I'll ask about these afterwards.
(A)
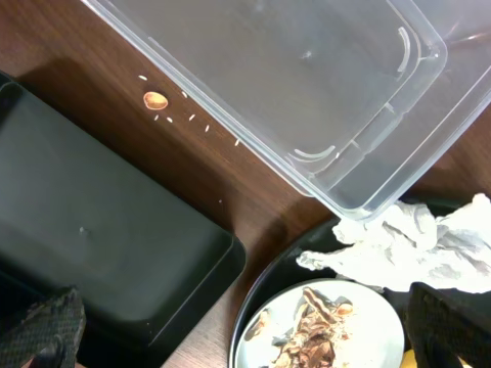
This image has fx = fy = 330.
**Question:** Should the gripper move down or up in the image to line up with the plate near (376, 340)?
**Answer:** down

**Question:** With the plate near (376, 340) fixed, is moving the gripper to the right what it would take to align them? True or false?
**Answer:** true

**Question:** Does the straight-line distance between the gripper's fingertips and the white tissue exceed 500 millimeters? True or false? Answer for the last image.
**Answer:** false

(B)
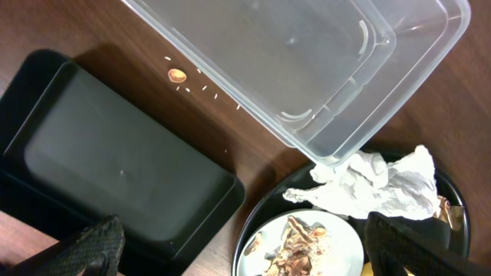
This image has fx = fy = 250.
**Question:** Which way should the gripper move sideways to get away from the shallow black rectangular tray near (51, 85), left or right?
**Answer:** right

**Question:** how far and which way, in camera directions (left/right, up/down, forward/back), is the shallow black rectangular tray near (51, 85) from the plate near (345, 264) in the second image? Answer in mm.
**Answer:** left by 372 millimeters, up by 251 millimeters and back by 85 millimeters

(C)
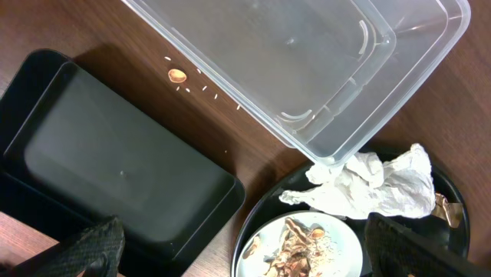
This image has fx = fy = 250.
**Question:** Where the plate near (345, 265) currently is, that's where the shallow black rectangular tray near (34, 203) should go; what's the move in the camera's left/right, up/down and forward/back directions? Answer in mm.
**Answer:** right by 408 millimeters, down by 110 millimeters and forward by 66 millimeters

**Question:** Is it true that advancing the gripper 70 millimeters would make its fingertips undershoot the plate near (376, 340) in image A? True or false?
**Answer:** true

